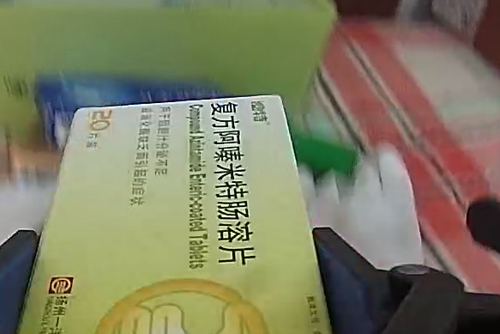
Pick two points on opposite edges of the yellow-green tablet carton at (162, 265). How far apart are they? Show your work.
Real size ~ 5.9 cm
Endpoints: (34, 267), (317, 264)
Size in the image = sqrt((317 - 34)**2 + (267 - 264)**2) = 283 px
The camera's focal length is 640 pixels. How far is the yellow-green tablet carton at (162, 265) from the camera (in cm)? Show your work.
Depth = focal length * real size / size in the image = 640 * 5.9 / 283 = 13.3 cm
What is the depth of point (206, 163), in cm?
15.5
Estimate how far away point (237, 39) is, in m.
0.378
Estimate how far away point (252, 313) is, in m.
0.115
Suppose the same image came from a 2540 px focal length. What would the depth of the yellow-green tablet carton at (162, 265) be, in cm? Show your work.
Depth = focal length * real size / size in the image = 2540 * 5.9 / 283 = 53.0 cm
